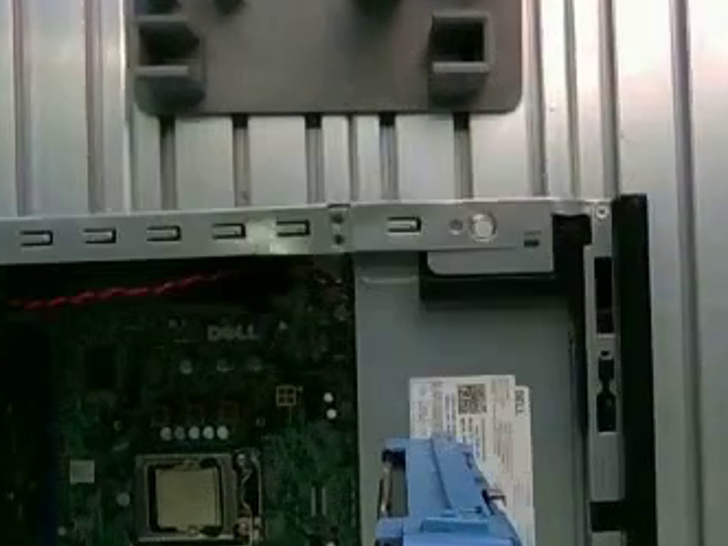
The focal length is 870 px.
- distance camera pixel (42,262)
Use cm. Return JSON.
- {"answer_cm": 29.9}
- distance camera pixel (395,354)
Use cm. Return JSON.
- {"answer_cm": 30.7}
- distance camera pixel (610,224)
Use cm. Return JSON.
- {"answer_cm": 29.6}
